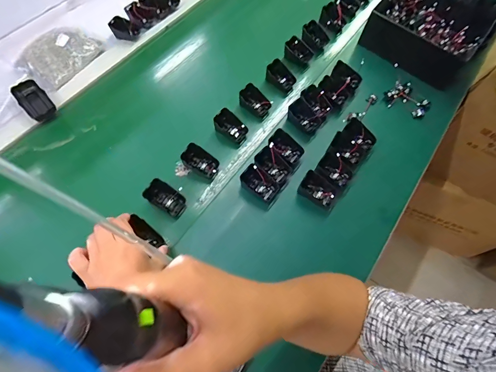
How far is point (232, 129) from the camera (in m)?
0.578
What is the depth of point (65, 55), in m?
0.650
